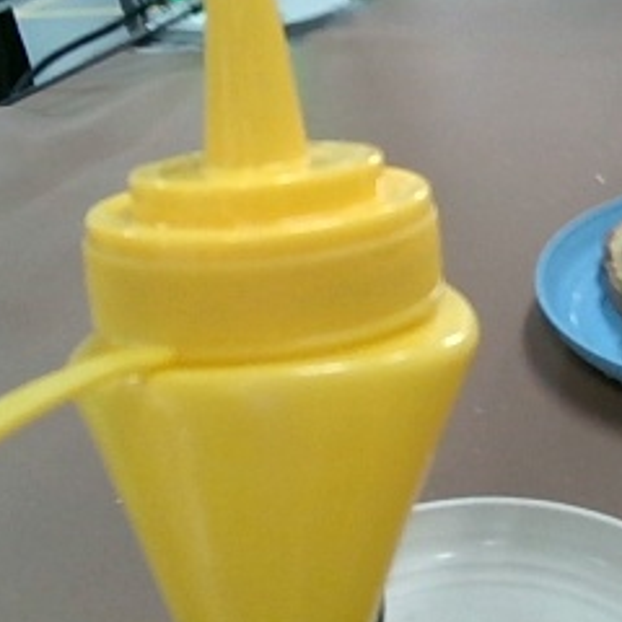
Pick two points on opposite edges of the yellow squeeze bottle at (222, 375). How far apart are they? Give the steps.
Real size ≈ 3.4 cm
Edges: (94, 335), (435, 442)
Size in the image = sqrt((435 - 94)^2 + (442 - 335)^2) = 357 px
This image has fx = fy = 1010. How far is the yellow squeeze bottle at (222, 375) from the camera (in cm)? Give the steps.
Depth = focal length * real size / size in the image = 1010 * 3.4 / 357 = 9.6 cm
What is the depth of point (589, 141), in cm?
66.6
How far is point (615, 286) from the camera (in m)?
0.48
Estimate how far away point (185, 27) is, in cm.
107.3
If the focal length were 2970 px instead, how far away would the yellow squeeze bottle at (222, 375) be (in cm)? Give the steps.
Depth = focal length * real size / size in the image = 2970 * 3.4 / 357 = 28.3 cm
